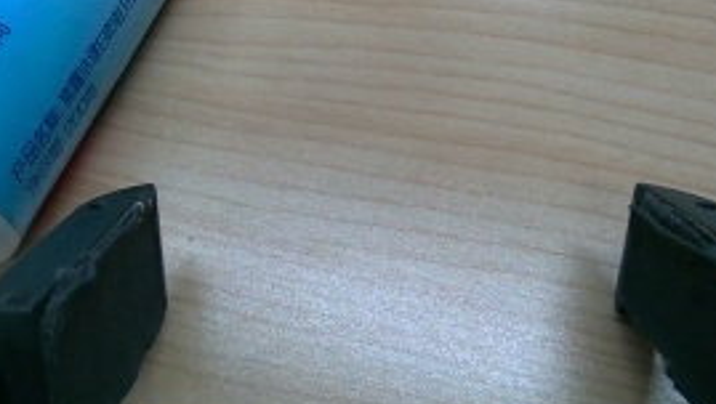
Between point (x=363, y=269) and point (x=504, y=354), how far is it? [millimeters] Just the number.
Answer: 29
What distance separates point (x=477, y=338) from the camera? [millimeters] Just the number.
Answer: 104
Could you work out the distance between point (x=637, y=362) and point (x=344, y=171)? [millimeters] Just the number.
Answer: 64
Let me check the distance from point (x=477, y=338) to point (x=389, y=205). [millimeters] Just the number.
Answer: 30
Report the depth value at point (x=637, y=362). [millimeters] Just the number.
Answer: 104
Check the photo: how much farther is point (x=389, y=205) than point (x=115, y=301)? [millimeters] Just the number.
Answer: 43
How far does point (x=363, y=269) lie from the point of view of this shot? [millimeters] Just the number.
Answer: 109
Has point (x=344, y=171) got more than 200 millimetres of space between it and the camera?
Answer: No
